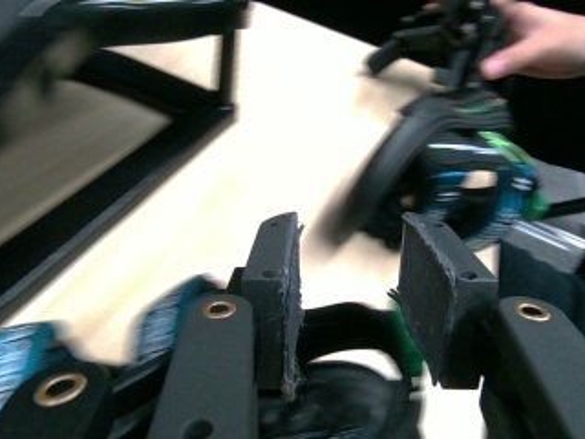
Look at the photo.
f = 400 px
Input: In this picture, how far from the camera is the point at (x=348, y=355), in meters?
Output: ~0.203 meters.
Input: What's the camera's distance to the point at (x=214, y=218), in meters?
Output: ~0.255 meters.
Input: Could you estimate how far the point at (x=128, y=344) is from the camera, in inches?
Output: ~7.6 inches.
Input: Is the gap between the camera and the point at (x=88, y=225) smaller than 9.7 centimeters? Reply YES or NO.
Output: NO.
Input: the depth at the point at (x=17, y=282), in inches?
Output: ~7.5 inches.
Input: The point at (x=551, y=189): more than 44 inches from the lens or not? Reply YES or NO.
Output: YES.
